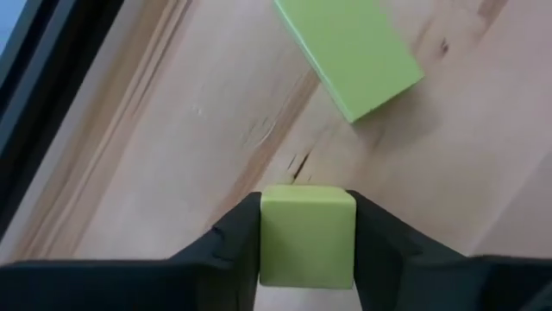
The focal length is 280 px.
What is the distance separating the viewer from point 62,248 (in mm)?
135

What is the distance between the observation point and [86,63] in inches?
5.05

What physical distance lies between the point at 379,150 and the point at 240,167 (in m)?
0.058

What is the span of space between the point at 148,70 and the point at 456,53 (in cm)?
12.7

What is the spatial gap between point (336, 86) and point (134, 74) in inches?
3.55

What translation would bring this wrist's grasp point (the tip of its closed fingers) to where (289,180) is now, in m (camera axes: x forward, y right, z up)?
(0.007, -0.005, 0.010)

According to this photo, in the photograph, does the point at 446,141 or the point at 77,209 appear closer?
the point at 446,141

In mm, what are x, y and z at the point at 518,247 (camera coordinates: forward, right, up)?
(105, 91, -34)

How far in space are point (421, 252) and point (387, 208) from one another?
0.162ft

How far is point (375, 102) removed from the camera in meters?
0.098

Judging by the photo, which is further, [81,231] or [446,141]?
[81,231]

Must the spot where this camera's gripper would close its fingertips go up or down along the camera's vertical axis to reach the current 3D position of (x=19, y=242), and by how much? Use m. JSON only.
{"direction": "down", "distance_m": 0.023}

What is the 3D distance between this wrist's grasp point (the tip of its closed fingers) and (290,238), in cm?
2.4

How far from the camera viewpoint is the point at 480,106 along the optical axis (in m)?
0.105

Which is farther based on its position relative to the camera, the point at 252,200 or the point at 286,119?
the point at 286,119

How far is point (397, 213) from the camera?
0.363 ft

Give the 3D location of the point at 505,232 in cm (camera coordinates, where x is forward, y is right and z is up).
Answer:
(10.5, 8.7, -2.8)

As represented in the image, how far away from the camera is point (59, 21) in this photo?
4.45 inches

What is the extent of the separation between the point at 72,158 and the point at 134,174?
0.112ft

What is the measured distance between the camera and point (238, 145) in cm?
11.9

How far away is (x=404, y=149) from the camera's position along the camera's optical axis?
10.9 centimetres

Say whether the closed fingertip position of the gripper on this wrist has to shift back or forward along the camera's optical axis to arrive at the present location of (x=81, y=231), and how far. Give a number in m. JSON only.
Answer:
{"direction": "forward", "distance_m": 0.023}

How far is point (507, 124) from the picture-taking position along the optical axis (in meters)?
0.104

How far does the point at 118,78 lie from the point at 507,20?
16.1 centimetres

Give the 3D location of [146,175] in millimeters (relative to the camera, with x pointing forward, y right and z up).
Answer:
(126, -60, -8)
